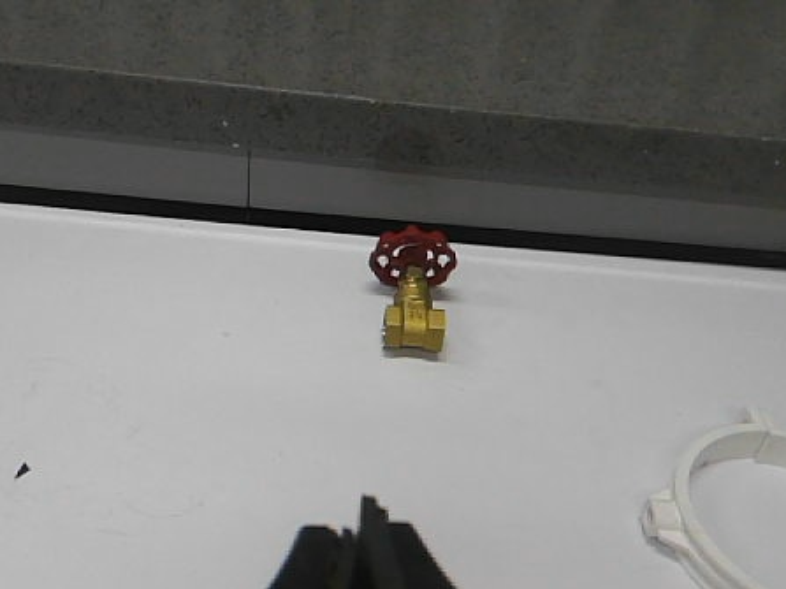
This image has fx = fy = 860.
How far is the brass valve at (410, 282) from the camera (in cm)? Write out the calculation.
Actual size ≈ 7.1 cm
Edges: (406, 347), (415, 228)
Size in the image = √((415 − 406)² + (347 − 228)²) = 119 px
Depth = focal length × actual size ÷ size in the image = 860 × 7.1 ÷ 119 = 51.3 cm
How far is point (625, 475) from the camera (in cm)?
43.9
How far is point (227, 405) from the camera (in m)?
0.451
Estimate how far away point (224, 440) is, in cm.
43.3
